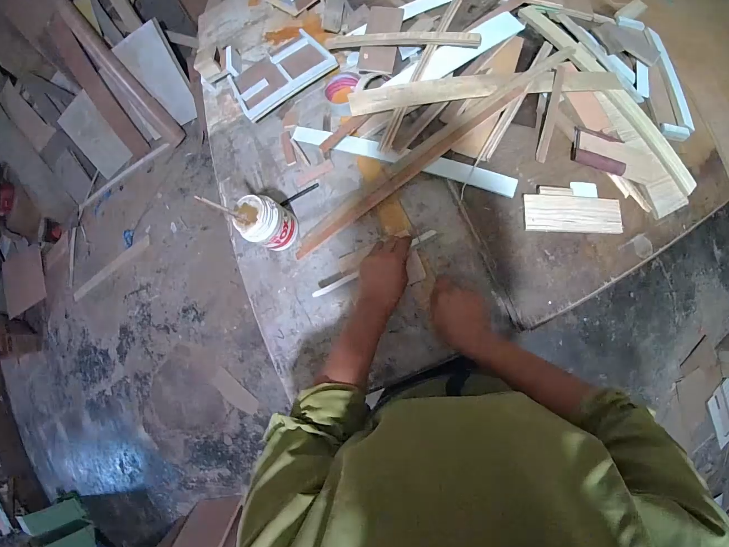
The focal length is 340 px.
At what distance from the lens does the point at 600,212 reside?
0.481m

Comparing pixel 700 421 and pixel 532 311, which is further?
pixel 700 421

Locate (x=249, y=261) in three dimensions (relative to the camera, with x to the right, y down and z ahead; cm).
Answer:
(-23.2, -2.1, 66.3)

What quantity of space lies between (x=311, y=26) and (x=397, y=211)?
571mm

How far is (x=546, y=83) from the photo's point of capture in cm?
48.3

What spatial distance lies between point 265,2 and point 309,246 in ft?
2.628

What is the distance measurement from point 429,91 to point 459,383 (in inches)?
18.66

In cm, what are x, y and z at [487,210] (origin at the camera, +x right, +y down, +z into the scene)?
(19.9, -10.2, 52.7)

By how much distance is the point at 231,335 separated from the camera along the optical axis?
5.449 ft

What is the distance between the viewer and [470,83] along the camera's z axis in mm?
497

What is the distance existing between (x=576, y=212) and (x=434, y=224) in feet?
0.838

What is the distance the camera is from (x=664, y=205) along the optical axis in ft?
1.467

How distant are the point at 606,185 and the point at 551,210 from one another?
132 mm

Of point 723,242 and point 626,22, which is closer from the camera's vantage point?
point 626,22

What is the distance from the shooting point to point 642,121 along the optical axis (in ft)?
1.484

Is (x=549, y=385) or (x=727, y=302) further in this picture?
(x=727, y=302)

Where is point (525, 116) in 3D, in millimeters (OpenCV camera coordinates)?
(284, -285, 518)

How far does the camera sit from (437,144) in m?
0.538

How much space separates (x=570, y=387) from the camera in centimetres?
32.1

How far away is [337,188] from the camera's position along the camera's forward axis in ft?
2.091

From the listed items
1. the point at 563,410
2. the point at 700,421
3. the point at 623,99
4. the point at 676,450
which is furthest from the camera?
the point at 700,421

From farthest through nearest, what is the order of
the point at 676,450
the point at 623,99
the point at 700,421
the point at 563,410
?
1. the point at 700,421
2. the point at 623,99
3. the point at 563,410
4. the point at 676,450

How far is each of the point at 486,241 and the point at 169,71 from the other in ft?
6.744
